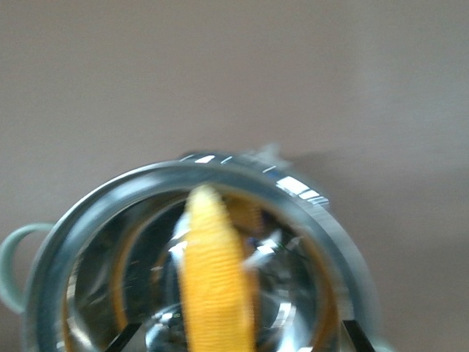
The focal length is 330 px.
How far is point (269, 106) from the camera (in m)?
0.34
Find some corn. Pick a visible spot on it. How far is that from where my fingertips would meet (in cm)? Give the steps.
Where the fingertips would meet: at (245, 326), depth ≈ 16.4 cm
Corn: at (215, 299), depth ≈ 19.6 cm
Ahead = object depth - fingertip depth = 19.6 - 16.4 = 3.2 cm
Right of the fingertips ≈ -1.9 cm
Down from the fingertips ≈ -0.5 cm
Distance = √(ahead² + right² + down²) = √(3.2² + (-1.9)² + (-0.5)²) = 3.8 cm
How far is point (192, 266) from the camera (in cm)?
19.6
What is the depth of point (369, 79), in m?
0.33
